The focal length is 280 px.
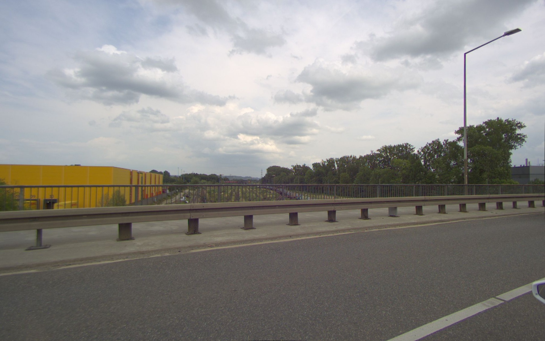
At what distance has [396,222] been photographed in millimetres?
8154

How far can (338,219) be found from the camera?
7999 mm

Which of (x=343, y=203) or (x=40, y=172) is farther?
(x=40, y=172)

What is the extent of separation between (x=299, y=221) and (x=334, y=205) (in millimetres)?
1121

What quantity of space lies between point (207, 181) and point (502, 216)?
34.0 ft

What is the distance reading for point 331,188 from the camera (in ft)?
37.9

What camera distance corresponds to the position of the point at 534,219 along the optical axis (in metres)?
9.31

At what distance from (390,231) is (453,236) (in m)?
1.34

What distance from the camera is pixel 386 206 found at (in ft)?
30.7

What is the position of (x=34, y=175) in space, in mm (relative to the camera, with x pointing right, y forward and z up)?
(-67197, 78118, -778)

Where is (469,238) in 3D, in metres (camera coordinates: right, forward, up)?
(4.36, 6.26, -1.42)

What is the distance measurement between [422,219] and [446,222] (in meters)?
0.66

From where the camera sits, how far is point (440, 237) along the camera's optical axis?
6392mm

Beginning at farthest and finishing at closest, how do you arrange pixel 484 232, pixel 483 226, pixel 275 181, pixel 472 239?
pixel 275 181
pixel 483 226
pixel 484 232
pixel 472 239

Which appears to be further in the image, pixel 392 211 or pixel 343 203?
pixel 392 211

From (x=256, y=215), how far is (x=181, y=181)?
8.36 ft

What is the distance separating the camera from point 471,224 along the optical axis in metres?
7.98

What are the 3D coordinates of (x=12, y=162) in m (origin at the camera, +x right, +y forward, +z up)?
(-72.10, 76.90, 2.54)

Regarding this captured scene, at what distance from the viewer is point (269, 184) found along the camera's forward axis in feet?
33.3

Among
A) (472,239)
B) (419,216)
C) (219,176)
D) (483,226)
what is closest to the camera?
(472,239)

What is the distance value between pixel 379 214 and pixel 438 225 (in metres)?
1.68

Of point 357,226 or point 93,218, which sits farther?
point 357,226

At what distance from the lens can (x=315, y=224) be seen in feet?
23.6
